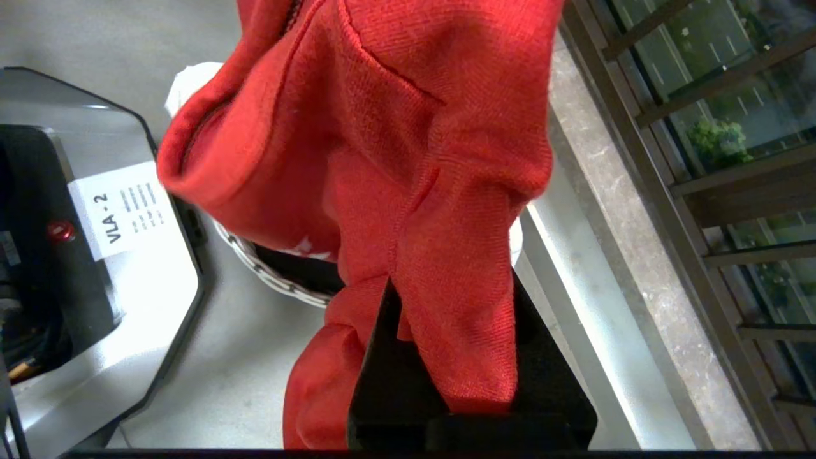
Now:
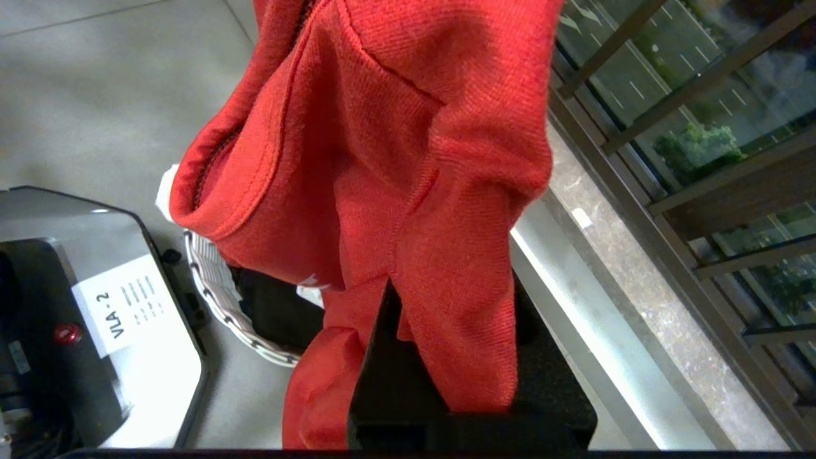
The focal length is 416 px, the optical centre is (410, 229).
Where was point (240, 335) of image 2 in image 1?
[242, 256]
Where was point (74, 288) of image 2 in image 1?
[70, 185]
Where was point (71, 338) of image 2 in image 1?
[65, 236]
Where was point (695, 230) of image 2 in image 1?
[712, 218]
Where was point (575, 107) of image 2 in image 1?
[616, 72]
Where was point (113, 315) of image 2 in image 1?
[111, 219]
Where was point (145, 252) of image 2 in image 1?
[148, 158]
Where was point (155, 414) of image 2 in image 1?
[148, 326]
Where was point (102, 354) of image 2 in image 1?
[96, 257]
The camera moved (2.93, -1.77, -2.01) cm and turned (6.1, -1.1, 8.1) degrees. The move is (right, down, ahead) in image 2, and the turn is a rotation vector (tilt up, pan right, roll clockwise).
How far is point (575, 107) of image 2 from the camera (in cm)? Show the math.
Same point in image 1: (616, 72)
Lens distortion: small
With the camera's turn undone = (616, 72) rotated by (-6.1, 1.1, -8.1) degrees = (598, 93)
Shift in x = 598 - 575 = 23 px
Pixels from centre = 598 - 410 = 188 px
Depth = (focal length * move right - pixels from centre * move ahead) / shift = (416 * 2.93 - 188 * (-2.01)) / 23 = (1218.88 - (-377.88)) / 23 = 1596.76 / 23 = 69.4 cm
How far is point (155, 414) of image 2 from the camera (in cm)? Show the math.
Same point in image 1: (148, 326)
Lens distortion: small
With the camera's turn undone = (148, 326) rotated by (-6.1, 1.1, -8.1) degrees = (170, 409)
Shift in x = 170 - 155 = 15 px
Pixels from centre = 170 - 410 = -240 px
Depth = (focal length * move right - pixels from centre * move ahead) / shift = (416 * 2.93 - (-240) * (-2.01)) / 15 = (1218.88 - 482.4) / 15 = 736.48 / 15 = 49.1 cm
